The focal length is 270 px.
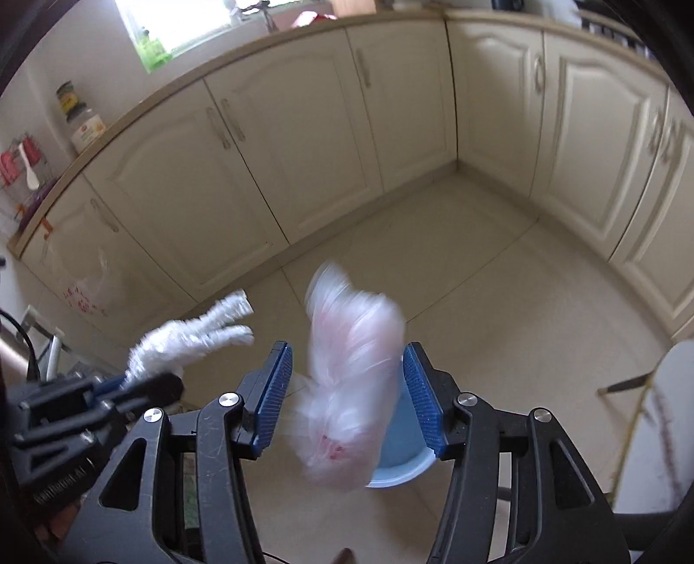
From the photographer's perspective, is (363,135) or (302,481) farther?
(363,135)

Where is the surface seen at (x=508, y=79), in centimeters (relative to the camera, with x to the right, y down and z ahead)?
(49.2, -59.9, 51.7)

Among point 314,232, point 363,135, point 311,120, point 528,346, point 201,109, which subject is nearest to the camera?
point 201,109

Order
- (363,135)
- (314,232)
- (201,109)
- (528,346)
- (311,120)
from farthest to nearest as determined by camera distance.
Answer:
(314,232) → (363,135) → (311,120) → (528,346) → (201,109)

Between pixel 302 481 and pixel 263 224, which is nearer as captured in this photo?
pixel 302 481

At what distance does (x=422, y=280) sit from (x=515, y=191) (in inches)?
20.17

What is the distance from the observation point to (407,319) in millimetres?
721

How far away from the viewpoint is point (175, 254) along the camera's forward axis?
71.9 centimetres

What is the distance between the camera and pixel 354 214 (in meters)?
0.98

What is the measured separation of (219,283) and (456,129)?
42.62 inches

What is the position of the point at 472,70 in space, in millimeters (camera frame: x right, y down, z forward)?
(425, -693, 605)

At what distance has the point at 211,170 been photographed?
616 millimetres

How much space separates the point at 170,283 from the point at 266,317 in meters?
0.36

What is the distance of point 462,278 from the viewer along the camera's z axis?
2.457 ft

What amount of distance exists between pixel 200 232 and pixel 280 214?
10.33 inches

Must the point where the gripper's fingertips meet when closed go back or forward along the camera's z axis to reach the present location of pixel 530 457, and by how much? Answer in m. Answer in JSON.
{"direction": "back", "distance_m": 0.083}

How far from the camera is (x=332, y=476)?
0.10 m

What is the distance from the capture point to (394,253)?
34.30 inches

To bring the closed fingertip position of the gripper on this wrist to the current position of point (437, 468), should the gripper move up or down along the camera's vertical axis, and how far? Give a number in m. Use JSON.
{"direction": "down", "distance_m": 0.386}

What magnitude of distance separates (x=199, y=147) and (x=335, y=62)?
1.403 ft

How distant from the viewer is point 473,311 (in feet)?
2.21

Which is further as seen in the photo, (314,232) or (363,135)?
(314,232)

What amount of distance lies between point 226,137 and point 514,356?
3.047 feet

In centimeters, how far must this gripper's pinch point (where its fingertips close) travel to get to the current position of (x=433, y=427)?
6.6

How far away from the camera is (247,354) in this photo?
0.77 metres

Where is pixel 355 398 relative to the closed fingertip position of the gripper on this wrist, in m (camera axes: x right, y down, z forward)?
(0.004, 0.017, -0.016)

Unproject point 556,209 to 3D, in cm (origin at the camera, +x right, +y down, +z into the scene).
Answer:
(70.4, -23.4, 66.0)
